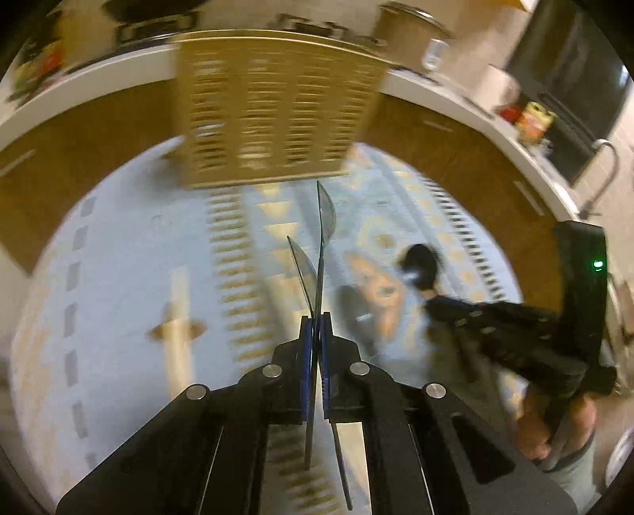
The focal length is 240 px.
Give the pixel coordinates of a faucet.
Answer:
(616, 165)

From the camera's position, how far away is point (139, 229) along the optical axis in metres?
0.169

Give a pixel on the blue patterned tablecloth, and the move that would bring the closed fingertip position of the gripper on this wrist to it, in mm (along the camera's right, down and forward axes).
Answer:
(118, 253), offset (-163, -42, 22)

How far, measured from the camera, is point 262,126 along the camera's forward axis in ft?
0.578

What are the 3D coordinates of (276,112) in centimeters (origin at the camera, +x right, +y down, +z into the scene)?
(-3.2, -12.2, 16.9)

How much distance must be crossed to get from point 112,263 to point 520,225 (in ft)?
3.016

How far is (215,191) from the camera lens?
0.209m

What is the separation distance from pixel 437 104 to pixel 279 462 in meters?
0.676

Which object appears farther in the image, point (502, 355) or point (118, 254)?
point (118, 254)

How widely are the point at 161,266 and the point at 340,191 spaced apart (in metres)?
0.187

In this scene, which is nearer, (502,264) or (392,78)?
(502,264)

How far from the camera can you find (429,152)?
0.619 m

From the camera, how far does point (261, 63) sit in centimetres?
12.5

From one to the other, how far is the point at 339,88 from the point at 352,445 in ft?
0.882

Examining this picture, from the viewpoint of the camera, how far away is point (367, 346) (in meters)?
0.169

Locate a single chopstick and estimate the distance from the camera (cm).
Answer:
[180, 317], 14.6 cm

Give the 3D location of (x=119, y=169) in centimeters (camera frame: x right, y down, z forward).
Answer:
(-22.5, -10.7, 19.6)

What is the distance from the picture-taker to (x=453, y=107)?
45.5 centimetres

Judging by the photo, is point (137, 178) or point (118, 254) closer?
point (118, 254)

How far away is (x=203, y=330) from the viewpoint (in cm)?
14.6
